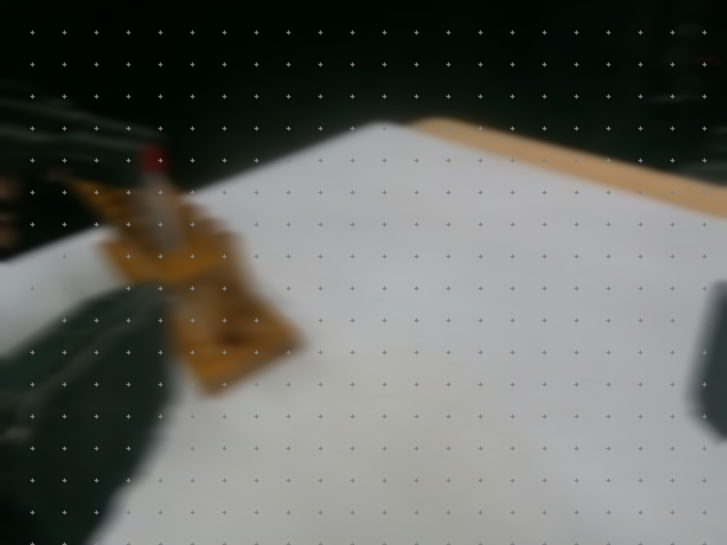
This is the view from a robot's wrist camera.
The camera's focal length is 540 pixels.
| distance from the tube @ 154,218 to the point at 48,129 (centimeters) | 7.1 |
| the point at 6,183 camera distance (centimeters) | 27.0 |
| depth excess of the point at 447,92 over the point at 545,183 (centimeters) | 117.1 |
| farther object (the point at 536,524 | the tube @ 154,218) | tube @ 154,218 |
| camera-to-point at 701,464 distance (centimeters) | 24.6 |
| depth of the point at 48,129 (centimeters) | 29.1 |
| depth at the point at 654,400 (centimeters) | 28.1 |
